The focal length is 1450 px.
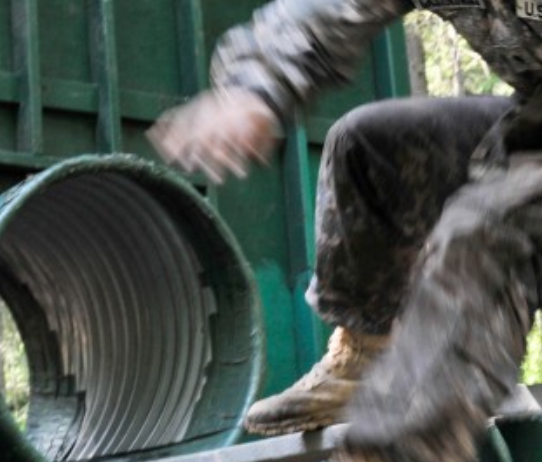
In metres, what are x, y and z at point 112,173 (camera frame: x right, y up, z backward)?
(-0.49, 0.18, -4.53)

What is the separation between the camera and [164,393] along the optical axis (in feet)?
16.3

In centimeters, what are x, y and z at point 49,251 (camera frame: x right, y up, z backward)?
(-80, -7, -532)

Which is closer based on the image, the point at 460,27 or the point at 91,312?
the point at 460,27

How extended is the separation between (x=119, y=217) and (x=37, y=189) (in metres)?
0.73

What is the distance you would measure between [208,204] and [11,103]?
0.71 m

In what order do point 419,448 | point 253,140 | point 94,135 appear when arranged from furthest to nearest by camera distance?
point 94,135 → point 253,140 → point 419,448

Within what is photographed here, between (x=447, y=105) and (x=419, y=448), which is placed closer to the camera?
(x=419, y=448)

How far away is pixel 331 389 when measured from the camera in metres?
3.26

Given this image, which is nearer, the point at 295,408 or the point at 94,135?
the point at 295,408

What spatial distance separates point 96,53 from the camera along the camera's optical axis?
4920 millimetres

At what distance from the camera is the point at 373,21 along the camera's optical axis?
10.6ft

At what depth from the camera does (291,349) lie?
17.0 feet

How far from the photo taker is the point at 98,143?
15.9ft

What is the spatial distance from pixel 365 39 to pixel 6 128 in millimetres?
1747

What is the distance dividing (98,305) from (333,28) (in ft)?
7.49

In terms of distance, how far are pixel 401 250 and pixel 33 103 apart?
1722 mm

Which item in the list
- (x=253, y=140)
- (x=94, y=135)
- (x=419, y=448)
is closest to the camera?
(x=419, y=448)

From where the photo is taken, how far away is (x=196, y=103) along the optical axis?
10.2 ft

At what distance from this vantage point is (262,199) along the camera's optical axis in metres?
5.32

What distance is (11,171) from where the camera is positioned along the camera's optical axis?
4.63 meters

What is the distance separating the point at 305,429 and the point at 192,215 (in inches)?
62.4

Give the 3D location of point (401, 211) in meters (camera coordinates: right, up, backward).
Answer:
(0.30, 0.04, -3.31)
